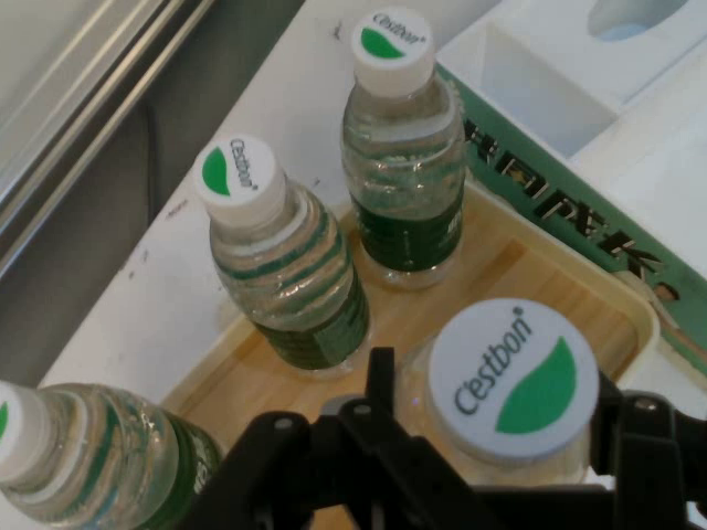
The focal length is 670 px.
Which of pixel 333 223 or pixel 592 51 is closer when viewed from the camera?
pixel 333 223

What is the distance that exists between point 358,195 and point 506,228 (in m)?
0.129

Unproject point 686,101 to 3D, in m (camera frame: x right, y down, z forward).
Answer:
(0.201, -0.099, 0.407)

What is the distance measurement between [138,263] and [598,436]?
0.369m

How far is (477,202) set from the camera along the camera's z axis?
1.391 ft

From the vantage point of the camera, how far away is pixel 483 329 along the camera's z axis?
0.157m

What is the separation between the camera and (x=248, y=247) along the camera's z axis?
264 mm

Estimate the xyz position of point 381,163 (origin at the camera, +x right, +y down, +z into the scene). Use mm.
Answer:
(12, -45, 298)

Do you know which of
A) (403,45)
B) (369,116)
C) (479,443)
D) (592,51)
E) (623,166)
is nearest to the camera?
(479,443)

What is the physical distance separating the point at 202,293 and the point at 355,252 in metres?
0.105

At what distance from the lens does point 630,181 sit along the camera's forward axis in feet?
1.405

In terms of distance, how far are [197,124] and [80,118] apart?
273mm

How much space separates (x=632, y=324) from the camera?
1.253 ft

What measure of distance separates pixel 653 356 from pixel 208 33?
60.8 cm

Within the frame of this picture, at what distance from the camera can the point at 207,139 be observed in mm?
845

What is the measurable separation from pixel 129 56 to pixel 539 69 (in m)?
0.363

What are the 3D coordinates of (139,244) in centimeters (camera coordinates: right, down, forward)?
(-14.9, -1.4, 46.5)

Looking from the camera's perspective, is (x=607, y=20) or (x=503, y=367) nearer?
(x=503, y=367)

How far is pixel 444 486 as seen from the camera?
100 millimetres

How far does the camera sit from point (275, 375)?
0.405 meters

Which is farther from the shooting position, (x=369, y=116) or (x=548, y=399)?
(x=369, y=116)

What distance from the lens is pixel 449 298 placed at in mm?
410

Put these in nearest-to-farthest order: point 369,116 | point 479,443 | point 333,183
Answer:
point 479,443
point 369,116
point 333,183
